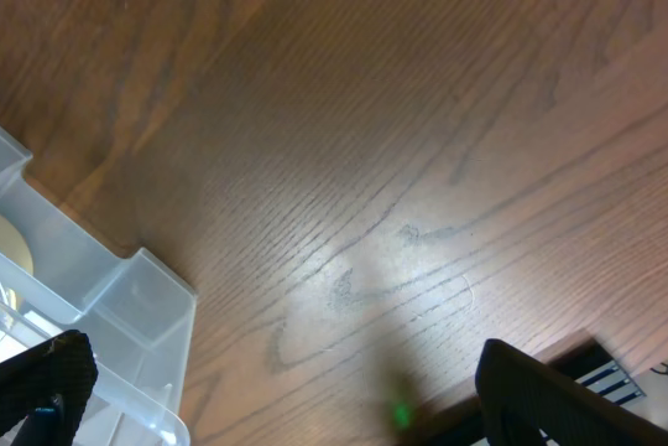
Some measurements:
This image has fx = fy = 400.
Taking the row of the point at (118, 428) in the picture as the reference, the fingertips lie above it.
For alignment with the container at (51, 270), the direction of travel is left.
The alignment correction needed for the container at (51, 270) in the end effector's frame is 19.0 cm left and 10.2 cm down.
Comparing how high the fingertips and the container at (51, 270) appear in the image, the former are lower.
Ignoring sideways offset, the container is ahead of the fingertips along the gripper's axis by 20.9 cm.
